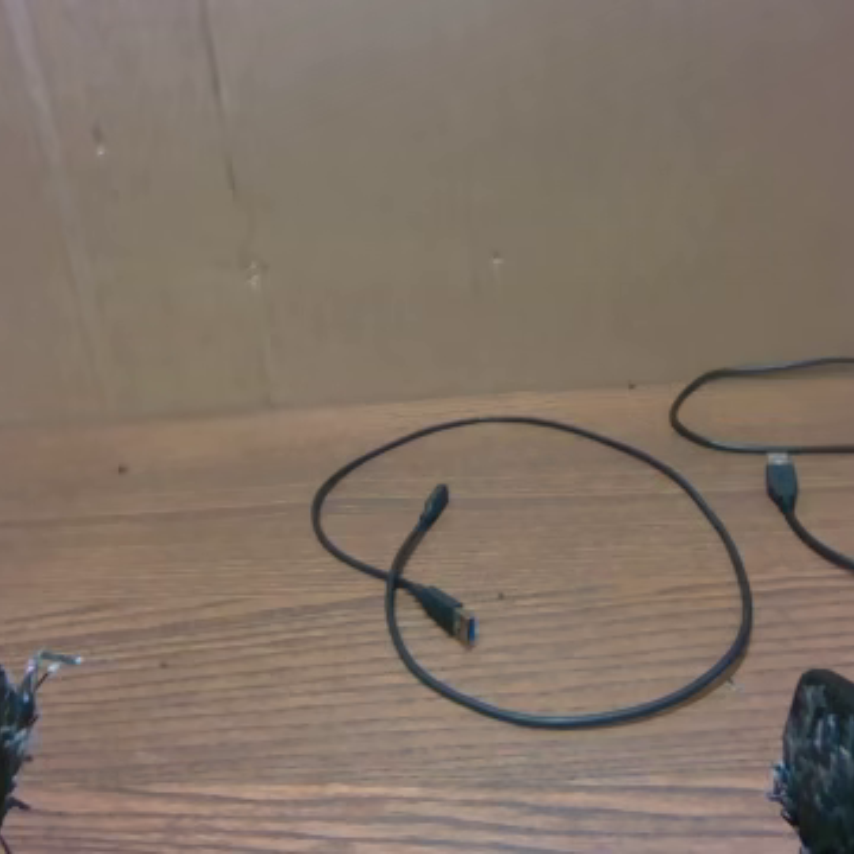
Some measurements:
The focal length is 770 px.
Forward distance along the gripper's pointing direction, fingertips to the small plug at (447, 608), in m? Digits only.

0.24

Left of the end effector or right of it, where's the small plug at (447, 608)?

right

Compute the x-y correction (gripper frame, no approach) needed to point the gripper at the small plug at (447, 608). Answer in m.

0.01 to the right / 0.17 down

